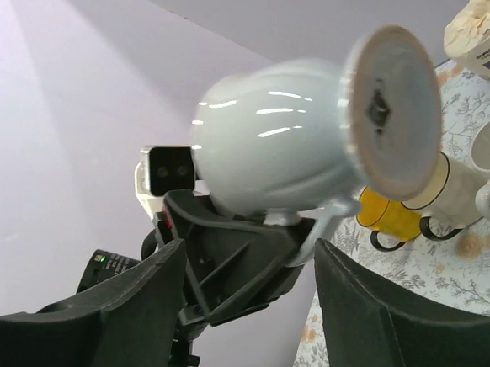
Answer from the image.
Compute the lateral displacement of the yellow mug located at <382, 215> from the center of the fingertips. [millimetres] About 203 millimetres to the right.
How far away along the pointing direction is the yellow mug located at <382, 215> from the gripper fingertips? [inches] Still 9.4 inches.
